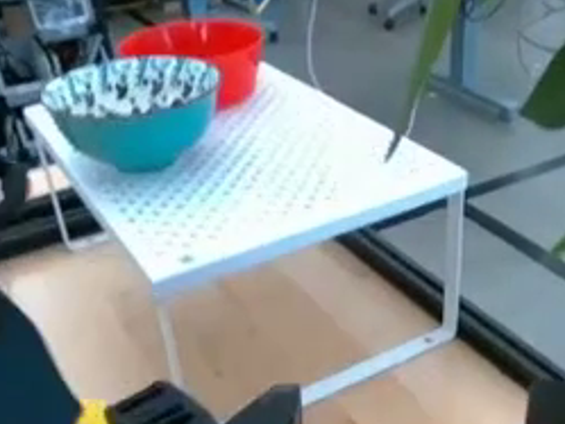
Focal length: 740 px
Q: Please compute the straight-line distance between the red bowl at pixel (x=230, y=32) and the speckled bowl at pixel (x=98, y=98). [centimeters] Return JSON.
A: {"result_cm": 17.2}
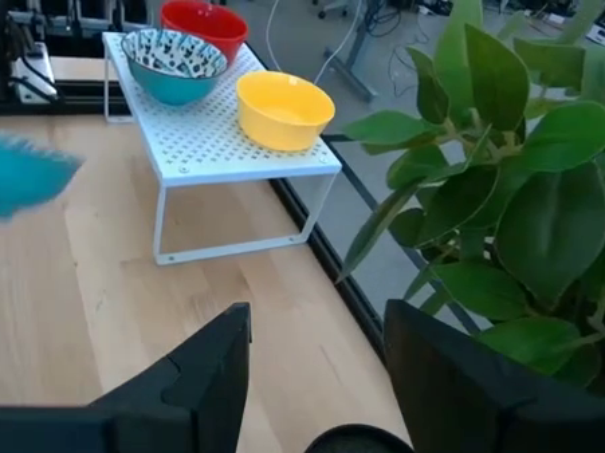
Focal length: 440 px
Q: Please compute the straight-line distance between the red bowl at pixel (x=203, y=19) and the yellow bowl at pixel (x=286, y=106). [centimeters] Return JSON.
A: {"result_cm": 20.8}
